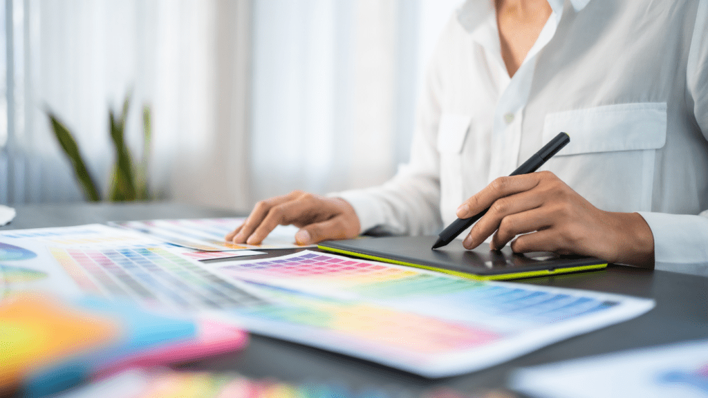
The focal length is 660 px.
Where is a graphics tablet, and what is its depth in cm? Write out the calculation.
Position in the image: (462, 258)
Edge pixels: (318, 245), (605, 266)
Span in pixels = sqrt((605 - 318)**2 + (266 - 245)**2) = 288 px
True span ~ 21.6 cm
Distance = focal length * true span / span in pixels = 660 * 21.6 / 288 = 49.5 cm
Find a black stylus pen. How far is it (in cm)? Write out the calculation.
Position in the image: (522, 169)
Edge pixels: (434, 249), (567, 135)
Span in pixels = sqrt((567 - 434)**2 + (249 - 135)**2) = 175 px
True span ~ 15.2 cm
Distance = focal length * true span / span in pixels = 660 * 15.2 / 175 = 57.3 cm
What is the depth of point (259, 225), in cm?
64.8
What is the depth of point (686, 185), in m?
0.71
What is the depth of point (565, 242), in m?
0.54
